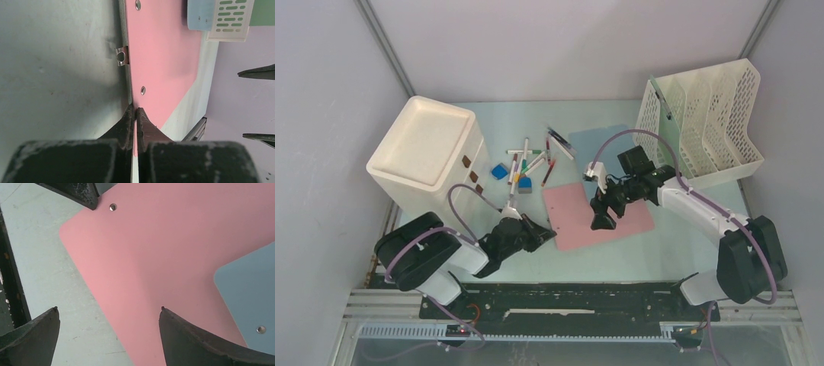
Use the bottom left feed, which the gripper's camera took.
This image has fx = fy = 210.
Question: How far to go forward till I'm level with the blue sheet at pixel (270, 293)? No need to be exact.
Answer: 4 centimeters

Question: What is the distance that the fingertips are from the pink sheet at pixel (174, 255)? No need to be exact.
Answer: 11 centimeters

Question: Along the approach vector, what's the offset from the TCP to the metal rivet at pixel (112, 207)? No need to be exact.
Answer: 13 centimeters

